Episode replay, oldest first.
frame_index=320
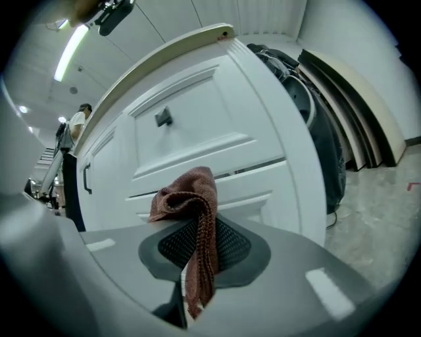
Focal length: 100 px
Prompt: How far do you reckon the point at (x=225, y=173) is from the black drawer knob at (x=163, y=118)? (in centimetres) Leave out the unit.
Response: 12.8

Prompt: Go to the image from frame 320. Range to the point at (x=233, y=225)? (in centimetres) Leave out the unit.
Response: 7.4

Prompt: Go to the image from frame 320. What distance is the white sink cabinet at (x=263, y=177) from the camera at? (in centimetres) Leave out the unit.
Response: 11.3

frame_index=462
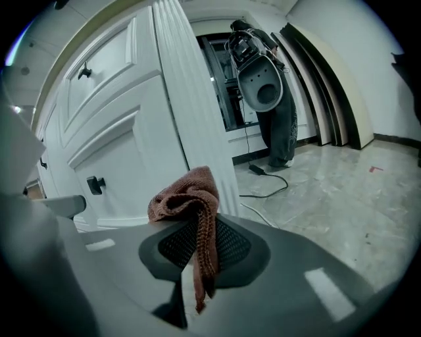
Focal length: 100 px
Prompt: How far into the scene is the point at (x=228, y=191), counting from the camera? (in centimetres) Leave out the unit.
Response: 11.5

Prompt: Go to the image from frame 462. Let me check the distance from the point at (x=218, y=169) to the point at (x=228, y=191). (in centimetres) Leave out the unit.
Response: 3.0

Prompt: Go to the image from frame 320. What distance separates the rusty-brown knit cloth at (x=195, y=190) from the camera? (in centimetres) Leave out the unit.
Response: 10.3

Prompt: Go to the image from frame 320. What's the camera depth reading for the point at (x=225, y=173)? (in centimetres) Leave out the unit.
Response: 12.6

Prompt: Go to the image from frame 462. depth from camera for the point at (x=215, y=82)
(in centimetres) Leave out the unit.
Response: 114.4

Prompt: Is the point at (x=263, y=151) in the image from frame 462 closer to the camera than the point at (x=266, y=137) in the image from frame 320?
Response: no

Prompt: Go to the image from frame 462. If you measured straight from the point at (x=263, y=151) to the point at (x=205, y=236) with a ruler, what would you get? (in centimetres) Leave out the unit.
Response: 120.6

